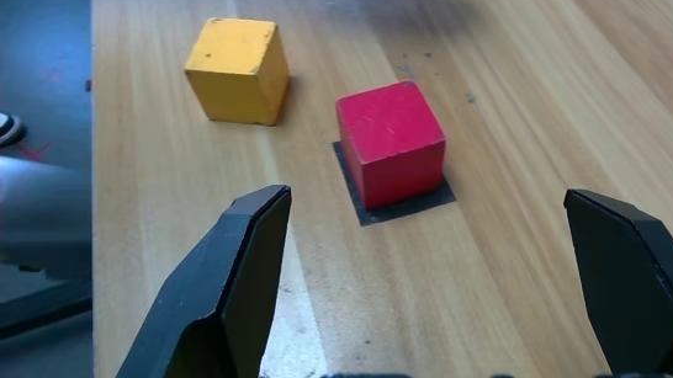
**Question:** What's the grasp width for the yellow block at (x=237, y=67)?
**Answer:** about 0.055 m

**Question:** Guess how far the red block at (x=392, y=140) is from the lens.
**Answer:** about 0.212 m

